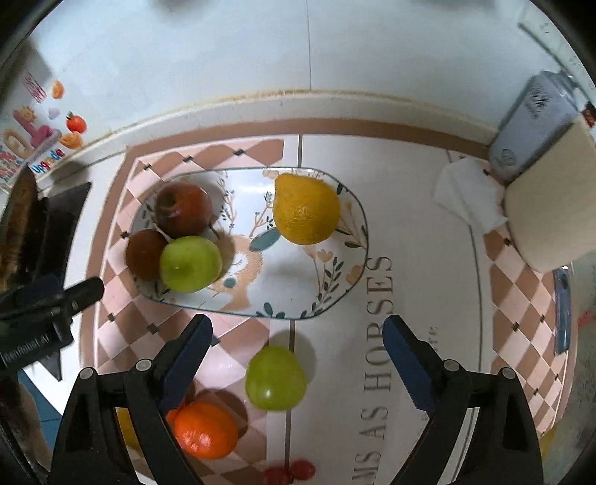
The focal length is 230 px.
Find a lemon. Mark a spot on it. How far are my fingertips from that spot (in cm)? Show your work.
Where the fingertips would meet: at (297, 316), depth ~ 12.9 cm
Lemon: at (305, 204), depth ~ 18.7 cm
Forward = object depth - fingertip depth = 18.7 - 12.9 = 5.8 cm
Right of the fingertips ~ 0.6 cm
Down from the fingertips ~ -7.6 cm
Distance = sqrt(forward**2 + right**2 + down**2) = sqrt(5.8**2 + 0.6**2 + (-7.6)**2) = 9.6 cm
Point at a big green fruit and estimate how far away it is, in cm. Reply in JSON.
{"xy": [276, 381], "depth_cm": 16.1}
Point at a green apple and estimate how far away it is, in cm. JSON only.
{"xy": [191, 260], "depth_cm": 18.8}
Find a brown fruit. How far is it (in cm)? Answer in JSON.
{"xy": [183, 206], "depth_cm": 20.0}
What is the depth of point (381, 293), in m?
0.222
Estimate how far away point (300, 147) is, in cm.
28.4
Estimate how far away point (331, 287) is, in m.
0.210
